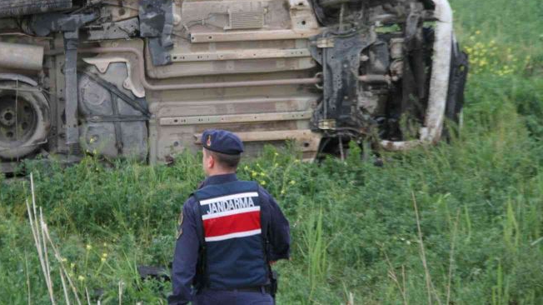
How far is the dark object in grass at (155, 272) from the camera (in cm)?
1293.7
